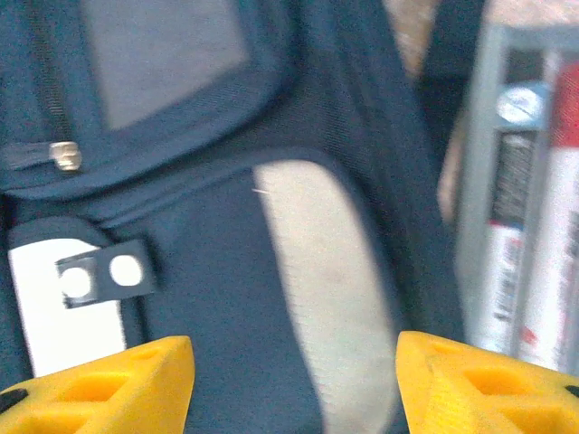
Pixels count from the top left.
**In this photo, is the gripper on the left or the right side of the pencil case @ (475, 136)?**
left

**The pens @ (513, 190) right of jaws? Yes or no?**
yes

